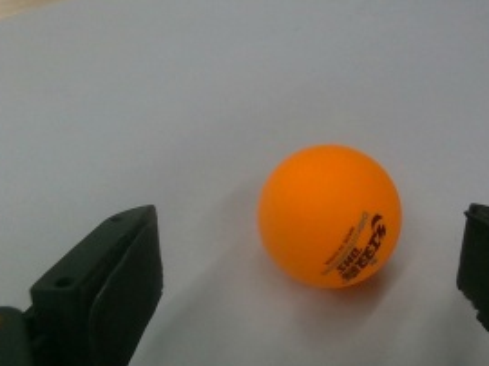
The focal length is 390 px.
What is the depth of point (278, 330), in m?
0.112
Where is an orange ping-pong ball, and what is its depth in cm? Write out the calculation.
Pixel: (330, 214)
Edge pixels: (258, 217), (401, 217)
Apparent size = 401 - 258 = 143 px
True size ≈ 3.7 cm
Depth = focal length · true size / apparent size = 390 · 3.7 / 143 = 10.1 cm
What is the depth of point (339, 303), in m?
0.118
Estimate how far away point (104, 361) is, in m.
0.066
